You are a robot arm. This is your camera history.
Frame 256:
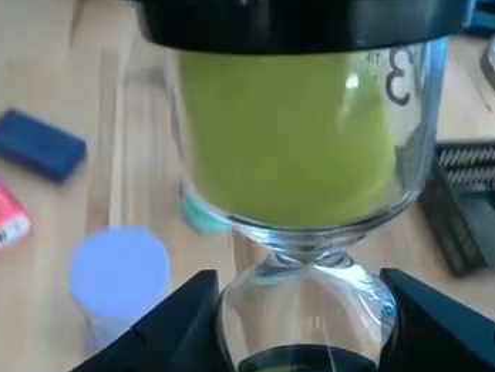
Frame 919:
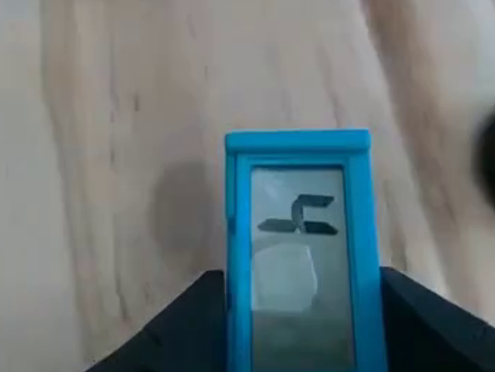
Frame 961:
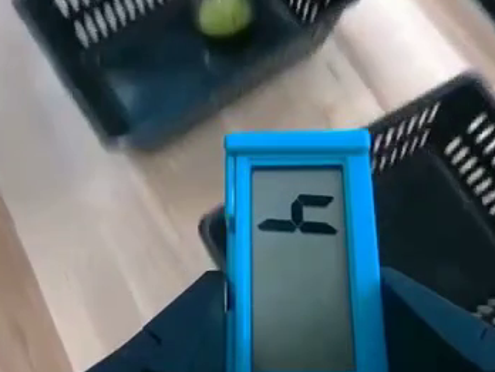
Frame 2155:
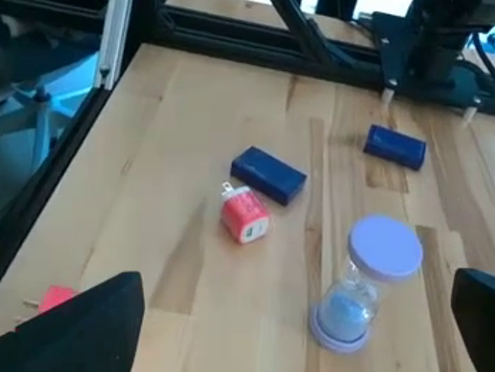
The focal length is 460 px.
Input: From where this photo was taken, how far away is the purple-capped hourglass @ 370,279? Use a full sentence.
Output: The camera depth at the purple-capped hourglass @ 370,279 is 26.5 cm.
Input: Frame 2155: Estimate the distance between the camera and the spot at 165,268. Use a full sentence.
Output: Measured from the camera, the spot at 165,268 is 35.0 cm away.
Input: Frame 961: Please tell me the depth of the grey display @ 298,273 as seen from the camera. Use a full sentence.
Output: The grey display @ 298,273 lies at roughly 9.9 cm from the camera.
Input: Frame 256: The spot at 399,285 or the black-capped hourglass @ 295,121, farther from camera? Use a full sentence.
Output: Out of the spot at 399,285 and the black-capped hourglass @ 295,121, the one further from the camera is the spot at 399,285.
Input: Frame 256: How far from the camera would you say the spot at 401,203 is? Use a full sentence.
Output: Seen from the camera, the spot at 401,203 lies at a depth of 7.6 cm.
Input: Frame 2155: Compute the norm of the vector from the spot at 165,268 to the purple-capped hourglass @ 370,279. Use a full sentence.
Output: Measured in 3D, the distance from the spot at 165,268 to the purple-capped hourglass @ 370,279 is 15.9 cm.
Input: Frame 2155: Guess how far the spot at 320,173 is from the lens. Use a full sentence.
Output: The depth of the spot at 320,173 is 45.4 cm.
